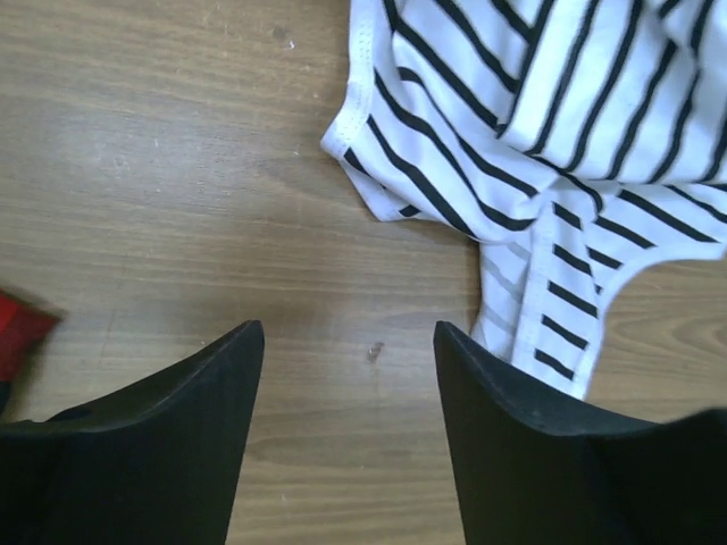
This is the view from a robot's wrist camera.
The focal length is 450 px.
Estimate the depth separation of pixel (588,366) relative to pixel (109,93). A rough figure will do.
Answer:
About 2 inches.
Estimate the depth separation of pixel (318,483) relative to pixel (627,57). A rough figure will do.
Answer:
About 2 inches.
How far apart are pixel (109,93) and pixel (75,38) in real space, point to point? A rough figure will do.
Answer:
About 1 inch.
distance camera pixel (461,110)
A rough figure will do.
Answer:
About 8 inches.
